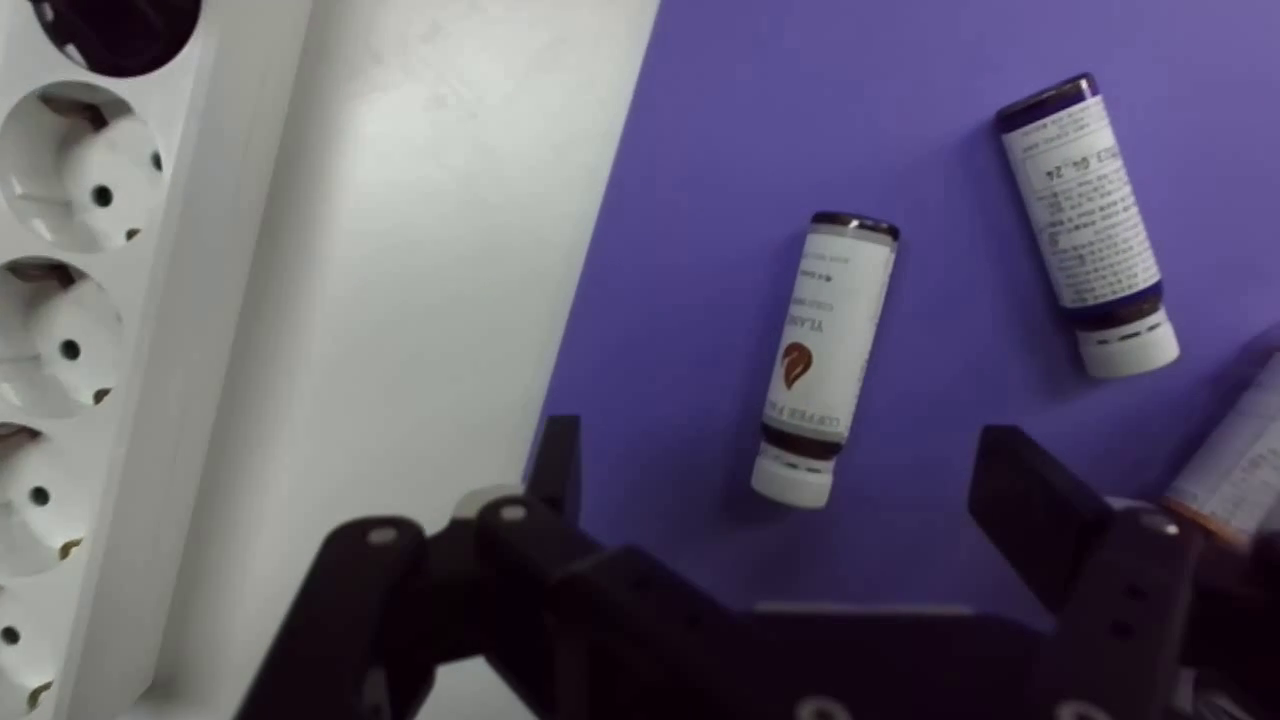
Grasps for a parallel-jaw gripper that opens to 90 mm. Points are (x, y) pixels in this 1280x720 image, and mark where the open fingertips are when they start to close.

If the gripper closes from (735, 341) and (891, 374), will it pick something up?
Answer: Yes

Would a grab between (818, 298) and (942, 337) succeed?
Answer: No

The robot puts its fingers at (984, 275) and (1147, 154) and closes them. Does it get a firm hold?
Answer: Yes

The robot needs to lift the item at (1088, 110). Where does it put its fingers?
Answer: [[993, 265], [1148, 203]]

